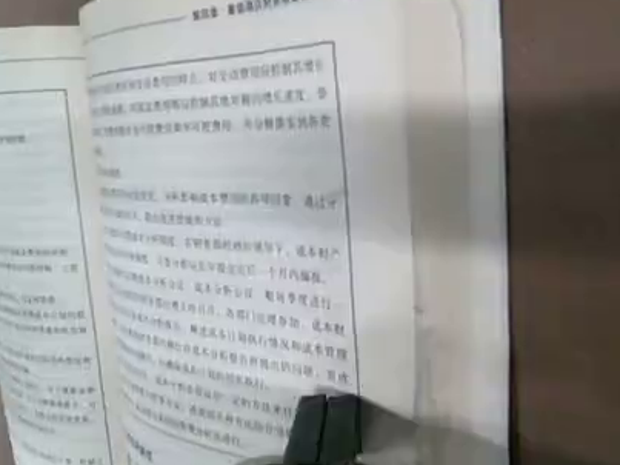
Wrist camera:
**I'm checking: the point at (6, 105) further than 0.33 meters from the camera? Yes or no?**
No.

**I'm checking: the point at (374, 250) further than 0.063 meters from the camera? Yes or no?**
Yes.

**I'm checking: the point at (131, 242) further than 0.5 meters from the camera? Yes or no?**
No.

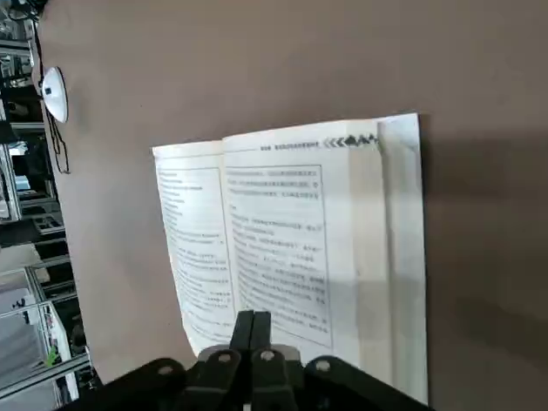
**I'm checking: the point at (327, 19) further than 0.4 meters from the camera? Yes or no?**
No.

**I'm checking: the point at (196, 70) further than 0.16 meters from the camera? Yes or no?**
Yes.

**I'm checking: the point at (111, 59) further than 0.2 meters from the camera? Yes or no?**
Yes.

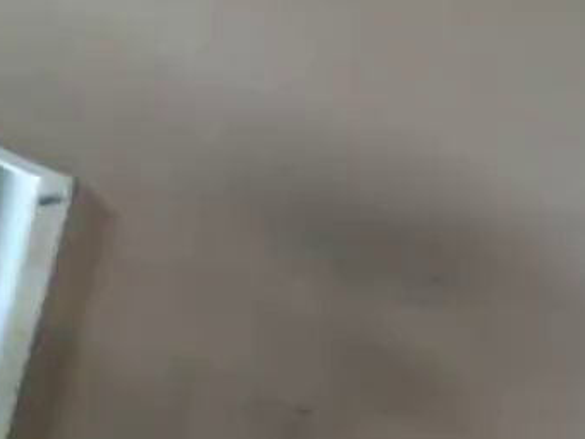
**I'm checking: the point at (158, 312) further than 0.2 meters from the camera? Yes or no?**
Yes.

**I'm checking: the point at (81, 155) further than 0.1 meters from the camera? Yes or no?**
Yes.

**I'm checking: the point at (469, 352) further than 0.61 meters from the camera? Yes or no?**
No.

